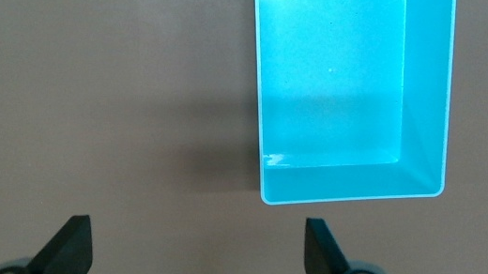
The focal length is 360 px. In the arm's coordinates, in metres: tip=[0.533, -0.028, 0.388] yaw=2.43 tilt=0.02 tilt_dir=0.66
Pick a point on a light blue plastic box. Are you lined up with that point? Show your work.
Light blue plastic box: at (430, 69)
Going straight down, the gripper lands at: (217, 99)
Offset right in the image ≈ 0.288 m
Offset up in the image ≈ 0.045 m
Image right, in the arm's axes = (cos(yaw), sin(yaw)) = (cos(2.43), sin(2.43)) = (-0.757, 0.653)
Image up, in the arm's axes = (-sin(yaw), cos(yaw)) = (-0.653, -0.757)
Move = offset right * image right + offset up * image up = 0.288 * (-0.757, 0.653) + 0.045 * (-0.653, -0.757) = (-0.247, 0.154) m
Target = tip + move = (0.533, -0.028) + (-0.247, 0.154) = (0.286, 0.126) m
Distance to move = sqrt((-0.247)^2 + 0.154^2) = 0.291 m
Lined up (within 0.02 m)? 0.291 >= 0.02, so no
